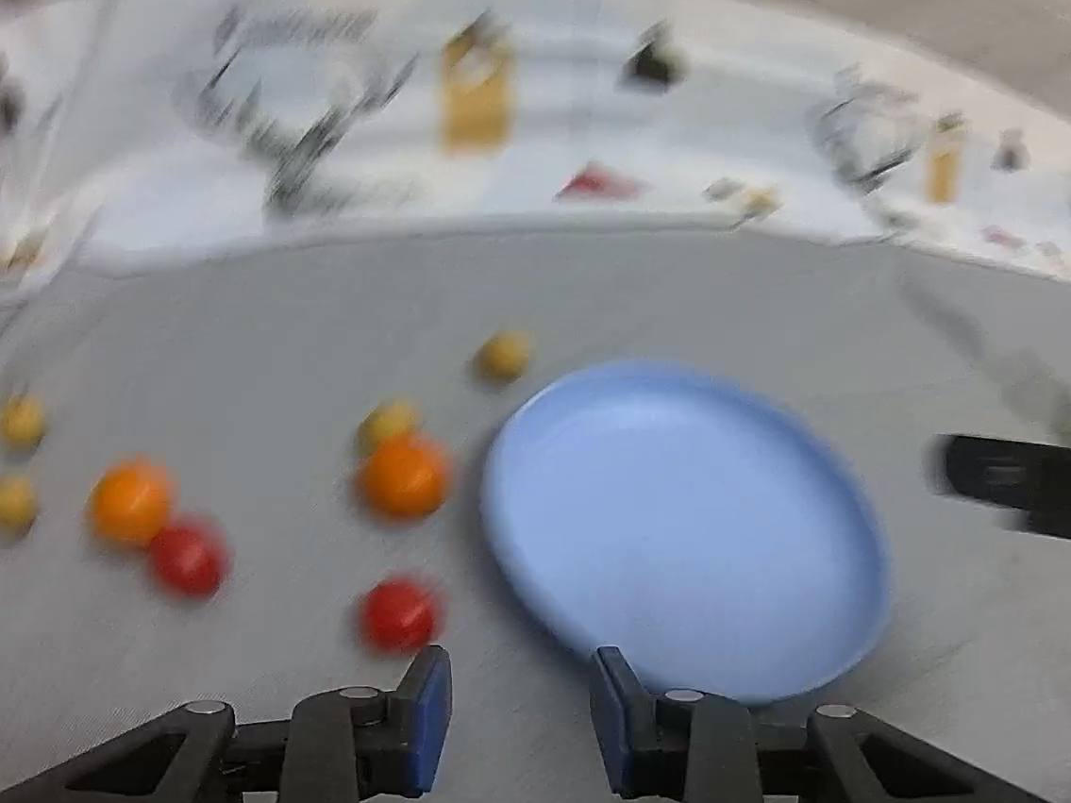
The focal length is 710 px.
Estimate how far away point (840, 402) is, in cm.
44.4
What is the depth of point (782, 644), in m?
0.30
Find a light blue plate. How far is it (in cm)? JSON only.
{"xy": [666, 515], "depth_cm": 34.8}
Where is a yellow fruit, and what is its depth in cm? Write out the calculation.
Location: (393, 418)
Edge pixels: (358, 436), (417, 408)
Size in the image = √((417 - 358)² + (436 - 408)²) = 65 px
Physical size ≈ 3.3 cm
Distance from the camera = focal length · physical size / size in the image = 710 · 3.3 / 65 = 36.0 cm
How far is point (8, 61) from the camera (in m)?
0.35
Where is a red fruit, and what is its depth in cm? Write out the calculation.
Location: (399, 613)
Edge pixels: (360, 615), (441, 615)
Size in the image = 441 - 360 = 81 px
Physical size ≈ 3.2 cm
Distance from the camera = focal length · physical size / size in the image = 710 · 3.2 / 81 = 28.0 cm
